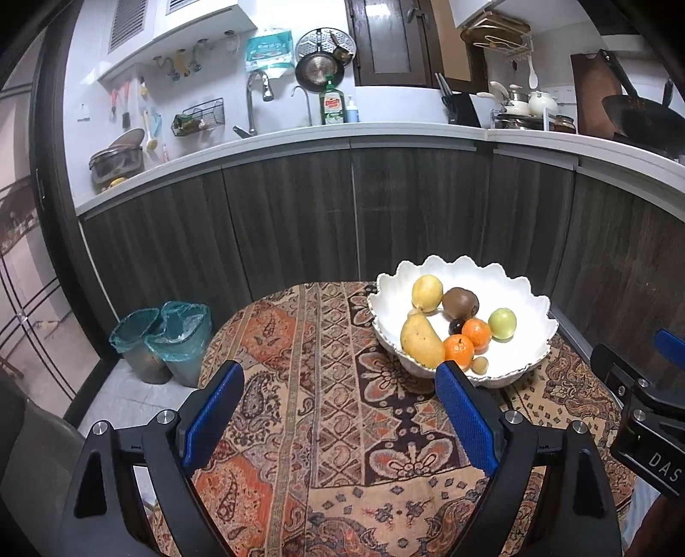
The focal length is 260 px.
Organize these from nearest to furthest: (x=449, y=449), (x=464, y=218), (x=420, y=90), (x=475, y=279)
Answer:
1. (x=449, y=449)
2. (x=475, y=279)
3. (x=464, y=218)
4. (x=420, y=90)

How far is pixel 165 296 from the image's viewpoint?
0.937 meters

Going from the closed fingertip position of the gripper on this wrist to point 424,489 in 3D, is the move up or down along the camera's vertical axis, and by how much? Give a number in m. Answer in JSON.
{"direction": "down", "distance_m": 0.156}

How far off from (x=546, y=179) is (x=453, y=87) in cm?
103.4

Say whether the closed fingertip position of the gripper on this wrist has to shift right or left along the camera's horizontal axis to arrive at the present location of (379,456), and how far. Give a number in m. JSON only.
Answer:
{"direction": "right", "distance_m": 0.042}

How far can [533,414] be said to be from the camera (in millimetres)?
230

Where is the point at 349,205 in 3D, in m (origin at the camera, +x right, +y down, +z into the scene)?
(0.032, -0.258, 0.763)

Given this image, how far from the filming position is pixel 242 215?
2.546ft

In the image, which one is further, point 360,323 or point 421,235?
point 421,235

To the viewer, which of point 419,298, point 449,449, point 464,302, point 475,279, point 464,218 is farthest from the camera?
point 464,218

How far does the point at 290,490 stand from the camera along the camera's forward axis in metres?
0.201

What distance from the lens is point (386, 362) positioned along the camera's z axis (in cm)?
35.0

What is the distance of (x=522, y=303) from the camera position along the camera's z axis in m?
0.354

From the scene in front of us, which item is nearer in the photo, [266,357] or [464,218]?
[266,357]

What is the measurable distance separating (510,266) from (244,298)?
90.4 cm

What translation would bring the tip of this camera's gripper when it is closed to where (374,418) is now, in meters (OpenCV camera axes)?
(0.040, 0.111, 0.144)

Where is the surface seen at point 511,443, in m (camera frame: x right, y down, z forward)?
(0.050, 0.044, 0.055)

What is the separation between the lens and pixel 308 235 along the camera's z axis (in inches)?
32.06

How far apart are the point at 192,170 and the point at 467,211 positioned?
2.954 feet

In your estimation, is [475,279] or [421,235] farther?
[421,235]

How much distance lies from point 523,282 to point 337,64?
1.217 m

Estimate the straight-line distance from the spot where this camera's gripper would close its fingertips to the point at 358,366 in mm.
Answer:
229

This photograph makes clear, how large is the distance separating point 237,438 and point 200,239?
75.6 cm

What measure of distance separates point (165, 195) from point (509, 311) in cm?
100.3

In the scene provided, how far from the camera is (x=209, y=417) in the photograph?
0.072 m

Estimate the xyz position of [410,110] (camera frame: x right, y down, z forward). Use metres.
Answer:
(0.345, -0.875, 1.029)

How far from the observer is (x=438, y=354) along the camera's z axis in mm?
289
